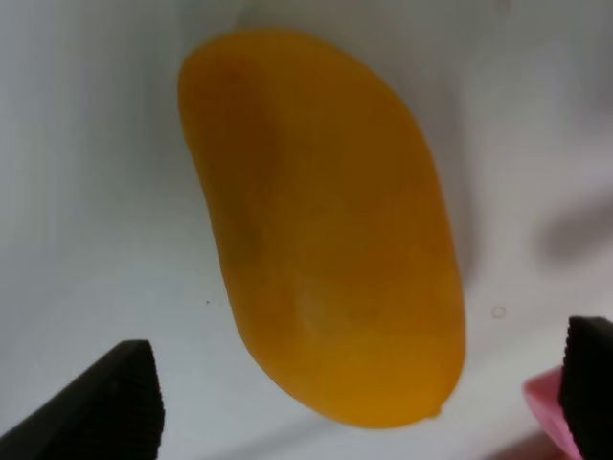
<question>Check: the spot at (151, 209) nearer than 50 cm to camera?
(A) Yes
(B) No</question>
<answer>A</answer>
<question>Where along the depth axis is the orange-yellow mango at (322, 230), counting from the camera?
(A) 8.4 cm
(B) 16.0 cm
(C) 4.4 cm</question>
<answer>B</answer>
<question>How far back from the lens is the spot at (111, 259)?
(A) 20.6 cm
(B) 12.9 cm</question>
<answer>A</answer>
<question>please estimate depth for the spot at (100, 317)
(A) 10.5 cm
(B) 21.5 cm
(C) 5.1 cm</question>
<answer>B</answer>
